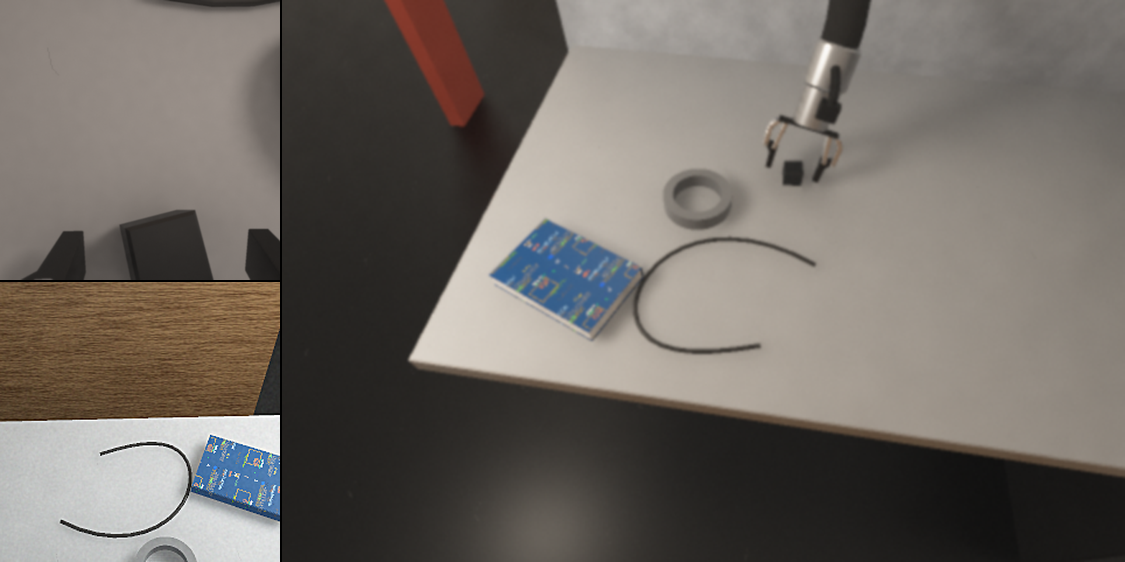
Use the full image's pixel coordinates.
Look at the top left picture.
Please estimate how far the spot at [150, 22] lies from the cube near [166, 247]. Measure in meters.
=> approx. 0.125 meters
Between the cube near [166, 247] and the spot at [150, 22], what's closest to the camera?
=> the cube near [166, 247]
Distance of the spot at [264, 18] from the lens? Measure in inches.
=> approx. 7.0 inches
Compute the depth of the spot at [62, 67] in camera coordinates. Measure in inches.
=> approx. 5.8 inches
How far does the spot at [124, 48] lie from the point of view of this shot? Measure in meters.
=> approx. 0.156 meters
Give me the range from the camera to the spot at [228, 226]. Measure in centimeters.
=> approx. 14.0 centimeters
